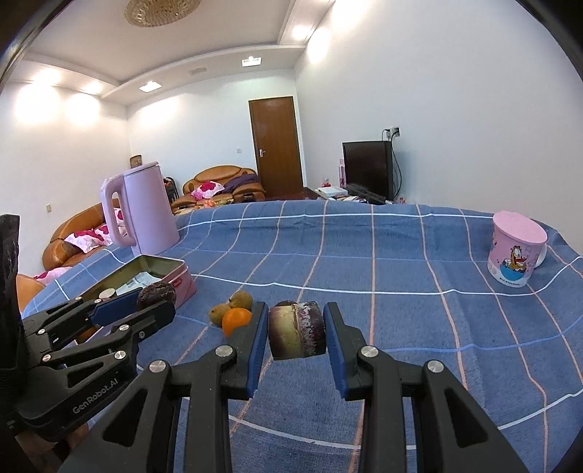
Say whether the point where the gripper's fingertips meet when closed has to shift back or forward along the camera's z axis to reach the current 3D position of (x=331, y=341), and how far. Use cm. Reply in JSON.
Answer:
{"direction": "back", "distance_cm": 3.8}

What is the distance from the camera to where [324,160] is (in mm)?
3093

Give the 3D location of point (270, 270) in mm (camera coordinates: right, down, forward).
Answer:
(-36, 31, 337)

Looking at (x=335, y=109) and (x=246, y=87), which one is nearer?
(x=335, y=109)

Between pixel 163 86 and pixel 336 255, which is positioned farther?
pixel 163 86

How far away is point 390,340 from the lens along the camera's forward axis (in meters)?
0.19

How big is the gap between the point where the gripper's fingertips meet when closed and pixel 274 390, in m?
0.09

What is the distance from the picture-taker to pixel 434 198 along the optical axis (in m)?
1.19

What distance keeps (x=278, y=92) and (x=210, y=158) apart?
74.98 inches

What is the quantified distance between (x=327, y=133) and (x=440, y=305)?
3022 mm

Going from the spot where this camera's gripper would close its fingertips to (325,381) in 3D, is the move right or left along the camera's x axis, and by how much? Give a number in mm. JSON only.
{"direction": "right", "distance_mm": 25}

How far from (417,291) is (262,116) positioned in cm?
447.1

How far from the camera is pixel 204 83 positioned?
322.4cm

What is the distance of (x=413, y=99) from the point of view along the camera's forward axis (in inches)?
42.30

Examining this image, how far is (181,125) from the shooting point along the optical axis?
3453 mm

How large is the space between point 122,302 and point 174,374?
11.9 centimetres

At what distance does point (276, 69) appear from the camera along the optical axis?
338.0 cm

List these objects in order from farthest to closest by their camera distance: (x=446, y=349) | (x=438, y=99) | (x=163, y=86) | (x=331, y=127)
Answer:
(x=163, y=86) → (x=331, y=127) → (x=438, y=99) → (x=446, y=349)

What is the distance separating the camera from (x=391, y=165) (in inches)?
54.79

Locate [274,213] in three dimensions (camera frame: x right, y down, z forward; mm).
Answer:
(-39, -74, 445)

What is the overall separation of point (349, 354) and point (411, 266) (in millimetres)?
271

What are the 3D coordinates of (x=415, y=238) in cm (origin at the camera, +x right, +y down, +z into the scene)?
(20.3, -2.0, 33.6)

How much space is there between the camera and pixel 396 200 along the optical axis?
58.92 inches

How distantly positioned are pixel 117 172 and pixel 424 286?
4.59 metres

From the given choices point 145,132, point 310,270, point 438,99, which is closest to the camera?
point 310,270

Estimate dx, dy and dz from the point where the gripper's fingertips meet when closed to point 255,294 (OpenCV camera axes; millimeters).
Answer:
(-51, 21, 158)
